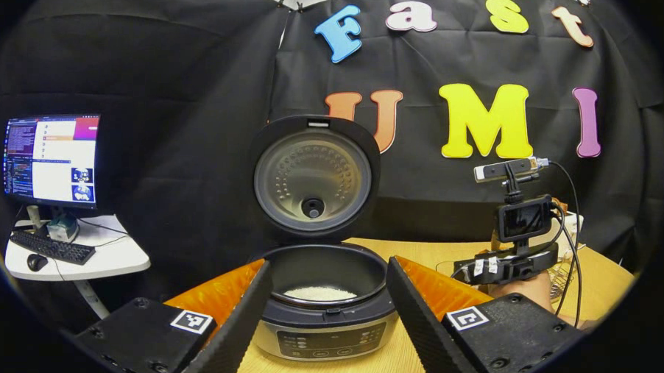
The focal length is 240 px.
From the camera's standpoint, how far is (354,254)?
365 mm

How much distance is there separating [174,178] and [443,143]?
3.169 feet

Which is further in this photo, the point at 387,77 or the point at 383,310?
the point at 387,77

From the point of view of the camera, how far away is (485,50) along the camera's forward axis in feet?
1.801

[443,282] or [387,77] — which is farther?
[387,77]

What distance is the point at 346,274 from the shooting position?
37.3 cm

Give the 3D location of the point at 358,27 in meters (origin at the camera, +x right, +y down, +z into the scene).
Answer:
(0.117, -0.764, 0.775)

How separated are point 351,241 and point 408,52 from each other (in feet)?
2.662

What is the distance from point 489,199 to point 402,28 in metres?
0.799

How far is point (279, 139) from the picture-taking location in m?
0.320

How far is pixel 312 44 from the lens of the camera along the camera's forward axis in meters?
0.894

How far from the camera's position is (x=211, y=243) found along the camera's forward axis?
85.9cm

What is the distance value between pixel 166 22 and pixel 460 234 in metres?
1.408

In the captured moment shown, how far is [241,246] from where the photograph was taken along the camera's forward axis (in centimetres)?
95.6

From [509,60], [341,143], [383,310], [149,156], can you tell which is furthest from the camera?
[149,156]

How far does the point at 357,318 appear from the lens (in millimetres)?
199

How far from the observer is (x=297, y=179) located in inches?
14.44

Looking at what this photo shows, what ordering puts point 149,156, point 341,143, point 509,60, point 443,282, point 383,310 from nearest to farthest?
point 443,282 < point 383,310 < point 341,143 < point 509,60 < point 149,156

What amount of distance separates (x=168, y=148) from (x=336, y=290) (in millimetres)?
786

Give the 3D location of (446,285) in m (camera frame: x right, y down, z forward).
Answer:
(0.059, 0.060, 0.101)

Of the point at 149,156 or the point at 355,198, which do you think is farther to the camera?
the point at 149,156

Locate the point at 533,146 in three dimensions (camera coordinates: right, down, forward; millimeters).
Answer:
(648, -124, 534)

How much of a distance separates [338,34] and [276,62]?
1.080ft
